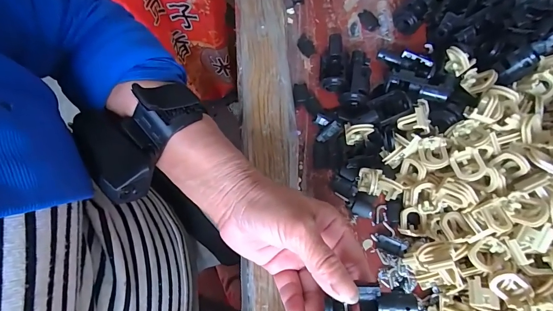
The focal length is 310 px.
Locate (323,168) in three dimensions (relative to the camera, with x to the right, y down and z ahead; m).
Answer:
(0.043, 0.012, 0.289)

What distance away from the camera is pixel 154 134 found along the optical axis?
223 mm

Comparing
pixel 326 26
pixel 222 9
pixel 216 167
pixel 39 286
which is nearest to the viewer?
pixel 39 286

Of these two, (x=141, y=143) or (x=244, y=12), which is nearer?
(x=141, y=143)

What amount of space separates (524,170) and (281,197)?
0.193 m

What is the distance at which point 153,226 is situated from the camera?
11.25 inches

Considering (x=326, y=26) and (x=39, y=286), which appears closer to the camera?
(x=39, y=286)

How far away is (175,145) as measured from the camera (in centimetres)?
22.1

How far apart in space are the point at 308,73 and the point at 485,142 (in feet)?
0.535

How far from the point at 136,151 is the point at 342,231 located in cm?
15.0

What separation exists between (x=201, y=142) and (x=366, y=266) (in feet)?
0.459

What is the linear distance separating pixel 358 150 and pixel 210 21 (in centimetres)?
61.6

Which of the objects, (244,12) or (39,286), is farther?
(244,12)

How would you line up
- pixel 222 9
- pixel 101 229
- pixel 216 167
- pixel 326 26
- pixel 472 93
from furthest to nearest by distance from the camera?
pixel 222 9, pixel 326 26, pixel 472 93, pixel 101 229, pixel 216 167

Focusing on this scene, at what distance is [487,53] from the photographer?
0.293 m

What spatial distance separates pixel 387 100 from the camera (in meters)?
0.286

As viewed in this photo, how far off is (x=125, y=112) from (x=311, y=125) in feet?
0.517

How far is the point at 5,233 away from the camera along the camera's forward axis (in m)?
0.141

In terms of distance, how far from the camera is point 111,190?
196 millimetres

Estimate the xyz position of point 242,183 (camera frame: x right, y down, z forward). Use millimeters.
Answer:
(-23, 19, 210)

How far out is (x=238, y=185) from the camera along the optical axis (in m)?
0.210

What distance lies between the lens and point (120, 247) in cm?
24.1

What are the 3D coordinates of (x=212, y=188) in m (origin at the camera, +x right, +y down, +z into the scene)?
(-0.044, 0.023, 0.217)
